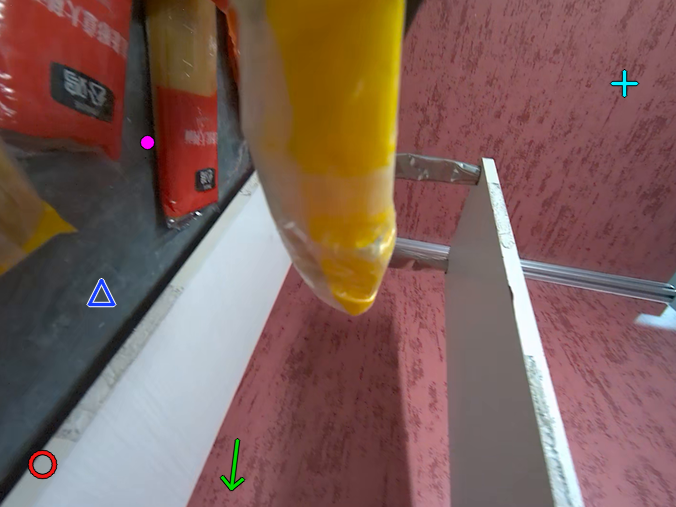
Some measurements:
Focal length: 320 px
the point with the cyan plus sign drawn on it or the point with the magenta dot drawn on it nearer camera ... the point with the magenta dot drawn on it
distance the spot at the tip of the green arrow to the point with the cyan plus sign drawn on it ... 937 mm
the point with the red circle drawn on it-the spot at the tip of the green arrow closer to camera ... the point with the red circle drawn on it
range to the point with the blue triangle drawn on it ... 263 mm
